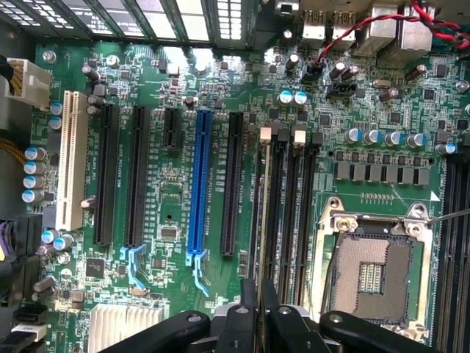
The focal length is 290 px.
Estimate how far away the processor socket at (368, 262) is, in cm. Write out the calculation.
Real span ≈ 7.9 cm
Edges: (314, 255), (430, 272)
Apparent span = √((430 - 314)² + (272 - 255)²) = 117 px
Distance = focal length × real span / apparent span = 290 × 7.9 / 117 = 19.6 cm
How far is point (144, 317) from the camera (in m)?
0.187
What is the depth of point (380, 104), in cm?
19.0
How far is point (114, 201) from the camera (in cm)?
19.2
